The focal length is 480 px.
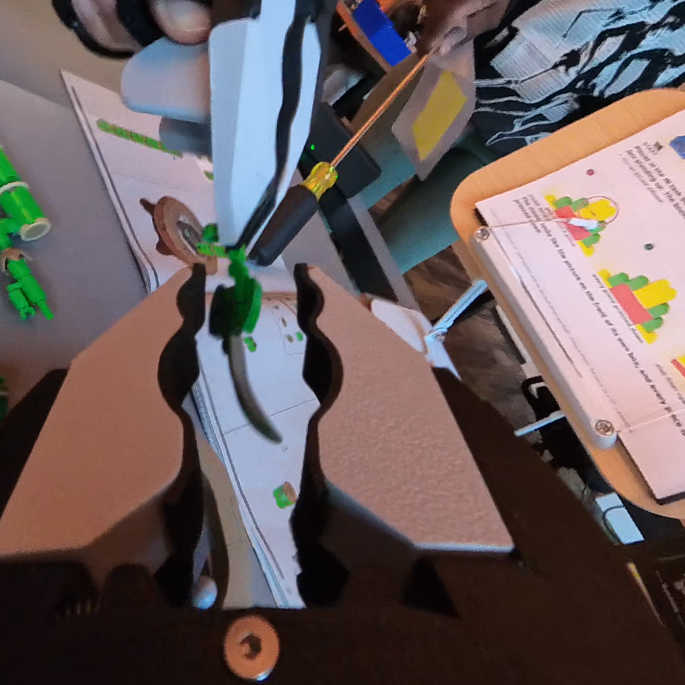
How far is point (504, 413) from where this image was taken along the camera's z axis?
3526mm

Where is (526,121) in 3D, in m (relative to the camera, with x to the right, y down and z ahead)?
(0.264, -0.336, 0.765)

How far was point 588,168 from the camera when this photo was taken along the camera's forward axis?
489 mm

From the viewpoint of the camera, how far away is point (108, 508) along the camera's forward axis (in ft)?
0.21

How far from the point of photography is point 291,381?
0.35m

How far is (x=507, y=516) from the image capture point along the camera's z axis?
0.243 ft

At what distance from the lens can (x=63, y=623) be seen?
0.164 ft

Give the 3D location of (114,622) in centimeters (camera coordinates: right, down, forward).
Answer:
(-2.5, 3.0, 5.0)

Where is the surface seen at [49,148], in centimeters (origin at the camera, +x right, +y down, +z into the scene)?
(-18.5, -12.2, 26.7)

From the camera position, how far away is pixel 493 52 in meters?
0.71

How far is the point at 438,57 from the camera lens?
0.54 m

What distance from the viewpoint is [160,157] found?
0.36 meters
